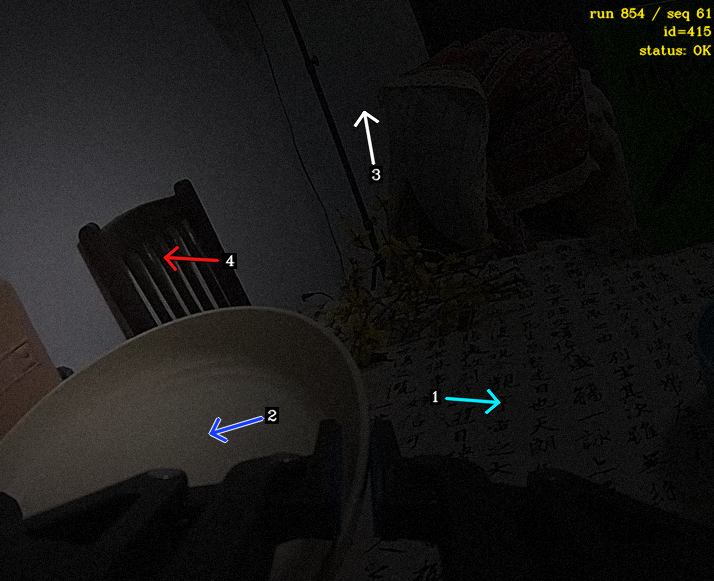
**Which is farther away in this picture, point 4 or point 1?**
point 4

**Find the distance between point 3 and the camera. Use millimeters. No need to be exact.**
1851

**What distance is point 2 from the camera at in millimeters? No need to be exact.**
202

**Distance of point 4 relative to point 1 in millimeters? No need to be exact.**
943

